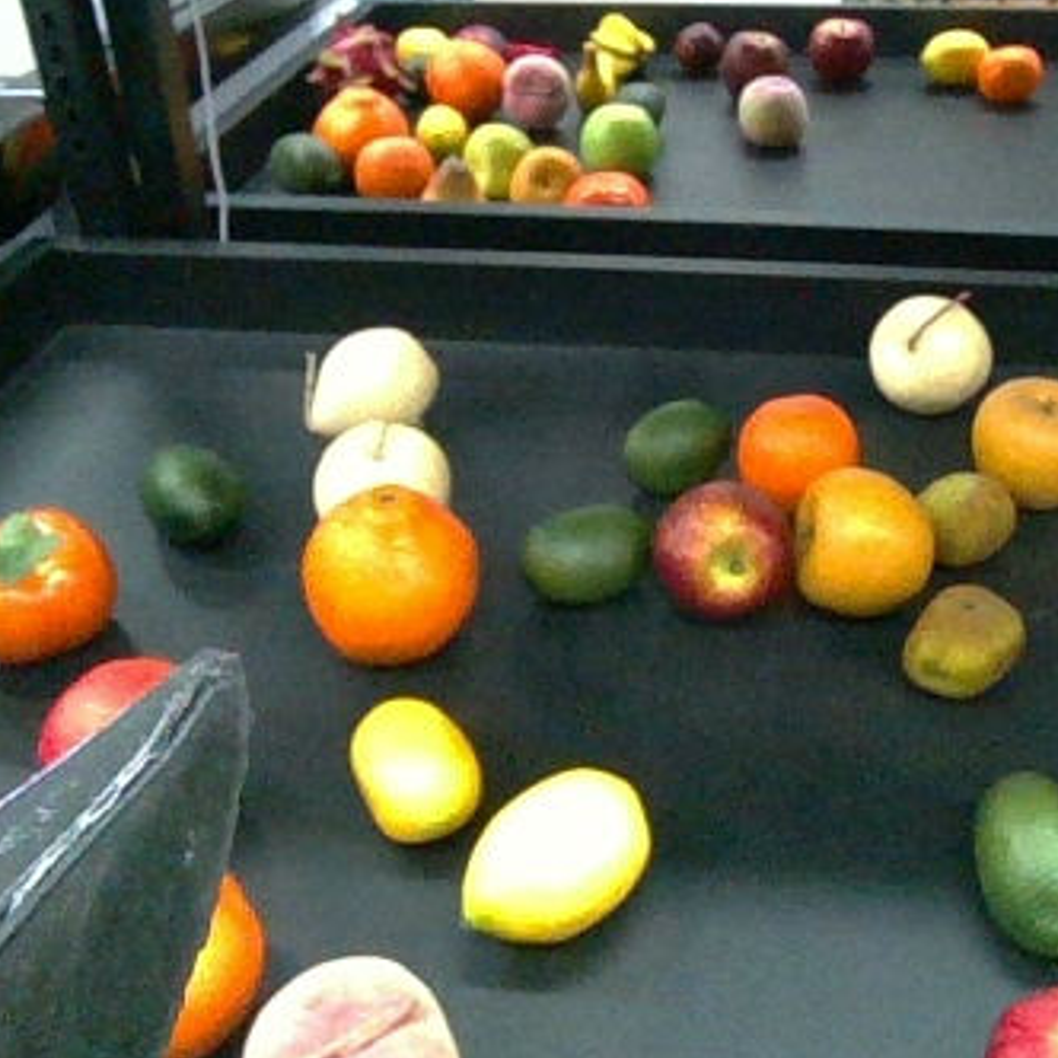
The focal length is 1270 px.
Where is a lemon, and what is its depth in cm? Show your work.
Position in the image: (562, 855)
Opposite edges: (485, 932), (629, 788)
Span in the image = √((629 - 485)² + (932 - 788)²) = 204 px
Actual span ≈ 8.8 cm
Depth = focal length × actual span / span in the image = 1270 × 8.8 / 204 = 54.8 cm
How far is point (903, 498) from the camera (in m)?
0.774
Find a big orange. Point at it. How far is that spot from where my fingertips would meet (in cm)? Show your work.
Where the fingertips would meet: pixel (778, 702), depth ≈ 10.0 cm
Big orange: pixel (393, 562), depth ≈ 69.7 cm
Forward = object depth - fingertip depth = 69.7 - 10.0 = 59.7 cm
Right of the fingertips ≈ -16.4 cm
Down from the fingertips ≈ 5.7 cm
Total distance = √(forward² + right² + down²) = √(59.7² + (-16.4)² + 5.7²) = 62.2 cm
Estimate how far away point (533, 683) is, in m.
0.720
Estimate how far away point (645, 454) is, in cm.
88.3
